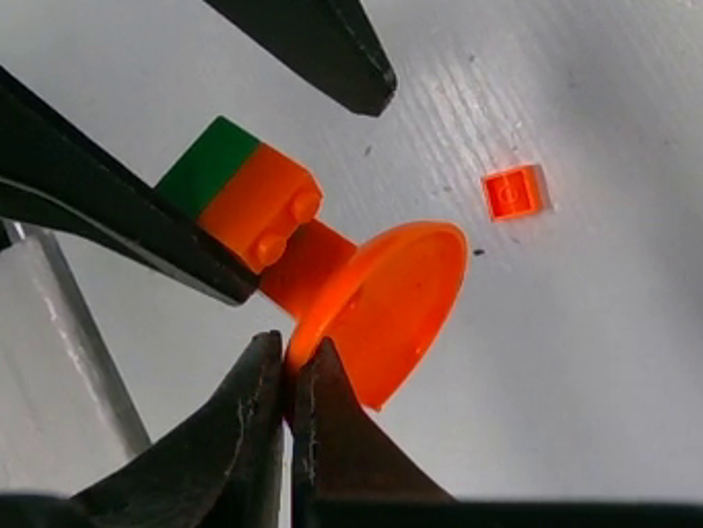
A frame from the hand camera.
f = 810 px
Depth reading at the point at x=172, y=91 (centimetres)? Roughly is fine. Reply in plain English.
The estimated depth of the point at x=172, y=91 from the camera is 34 cm.

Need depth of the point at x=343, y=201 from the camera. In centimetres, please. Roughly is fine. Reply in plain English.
The point at x=343, y=201 appears at a camera distance of 31 cm.

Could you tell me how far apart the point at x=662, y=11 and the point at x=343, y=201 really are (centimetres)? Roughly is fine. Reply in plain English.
The point at x=662, y=11 and the point at x=343, y=201 sit about 13 cm from each other.

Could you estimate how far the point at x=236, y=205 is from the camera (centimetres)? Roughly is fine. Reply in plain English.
From the lens, the point at x=236, y=205 is about 12 cm away.

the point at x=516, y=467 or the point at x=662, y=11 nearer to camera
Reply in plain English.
For the point at x=516, y=467 versus the point at x=662, y=11, closer to the camera is the point at x=662, y=11.

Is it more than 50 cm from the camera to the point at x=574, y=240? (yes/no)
no

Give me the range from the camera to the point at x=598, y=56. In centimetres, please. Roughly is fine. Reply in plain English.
The distance between the lens and the point at x=598, y=56 is 26 cm.

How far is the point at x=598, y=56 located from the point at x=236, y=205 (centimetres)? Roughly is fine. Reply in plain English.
The distance from the point at x=598, y=56 to the point at x=236, y=205 is 18 cm.

